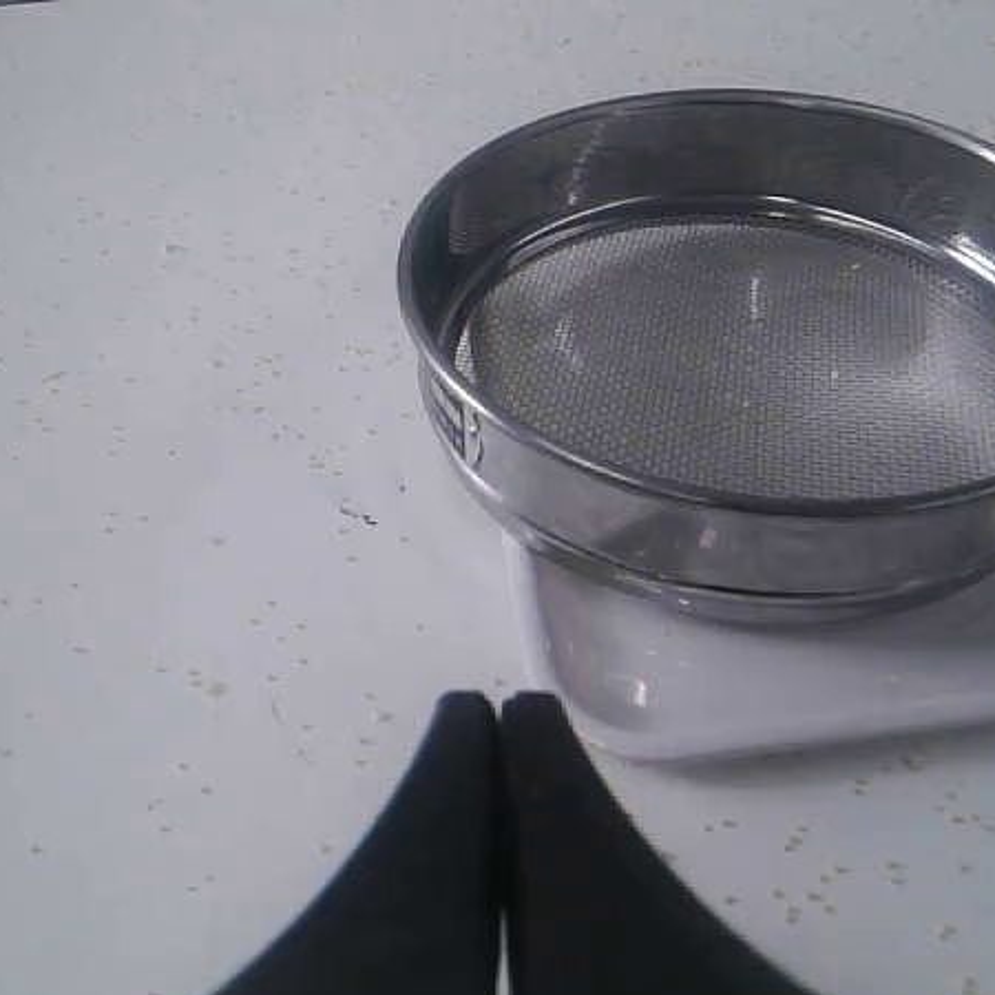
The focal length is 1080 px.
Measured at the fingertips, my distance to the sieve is 26 cm.
